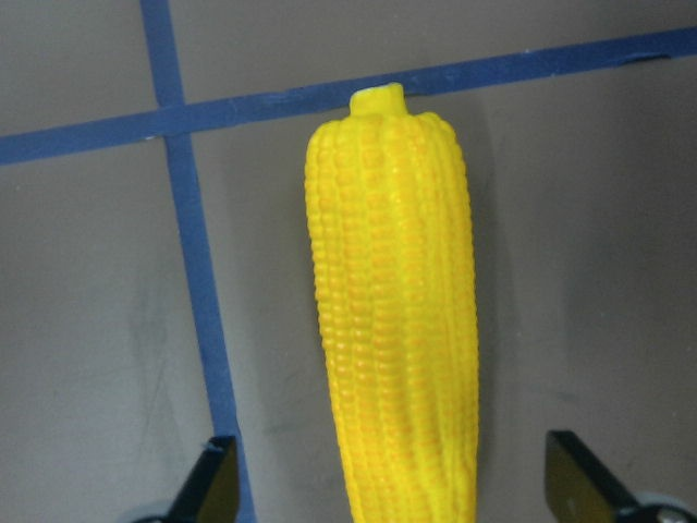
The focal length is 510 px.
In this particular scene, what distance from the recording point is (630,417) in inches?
7.63

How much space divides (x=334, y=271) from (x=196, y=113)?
0.266 feet

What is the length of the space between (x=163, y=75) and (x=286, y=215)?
66 mm

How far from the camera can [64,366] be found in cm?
18.9

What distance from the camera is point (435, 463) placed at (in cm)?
14.9

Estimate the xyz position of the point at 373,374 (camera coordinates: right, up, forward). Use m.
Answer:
(0.007, -0.033, 0.149)

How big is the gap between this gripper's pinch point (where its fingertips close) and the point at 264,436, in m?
0.056

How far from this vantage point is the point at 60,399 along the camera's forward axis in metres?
0.190

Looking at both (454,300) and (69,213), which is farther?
(69,213)

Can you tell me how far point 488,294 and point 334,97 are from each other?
9.1 cm

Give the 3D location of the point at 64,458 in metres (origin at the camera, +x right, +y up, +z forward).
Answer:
(-0.109, -0.074, 0.192)

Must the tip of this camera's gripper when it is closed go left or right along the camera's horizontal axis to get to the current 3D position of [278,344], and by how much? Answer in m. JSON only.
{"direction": "left", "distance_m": 0.039}

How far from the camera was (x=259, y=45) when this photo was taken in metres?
0.179

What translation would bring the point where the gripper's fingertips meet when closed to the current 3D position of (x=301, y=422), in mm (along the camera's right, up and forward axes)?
(-31, -3, 32)

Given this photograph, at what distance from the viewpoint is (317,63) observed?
0.180 meters

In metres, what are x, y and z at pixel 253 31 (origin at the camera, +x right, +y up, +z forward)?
(-0.034, 0.082, 0.179)

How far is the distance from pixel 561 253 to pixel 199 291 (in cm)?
13.4

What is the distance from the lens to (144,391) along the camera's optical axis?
190 mm

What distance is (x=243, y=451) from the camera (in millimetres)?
193

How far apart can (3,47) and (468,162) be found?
0.171 m

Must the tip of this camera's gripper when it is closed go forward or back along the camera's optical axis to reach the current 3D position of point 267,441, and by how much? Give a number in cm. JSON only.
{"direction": "forward", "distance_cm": 3.2}

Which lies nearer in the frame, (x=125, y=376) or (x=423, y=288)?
(x=423, y=288)

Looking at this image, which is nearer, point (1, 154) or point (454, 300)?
point (454, 300)

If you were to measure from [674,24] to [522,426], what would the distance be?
15.7 cm

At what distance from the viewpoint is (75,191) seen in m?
0.183
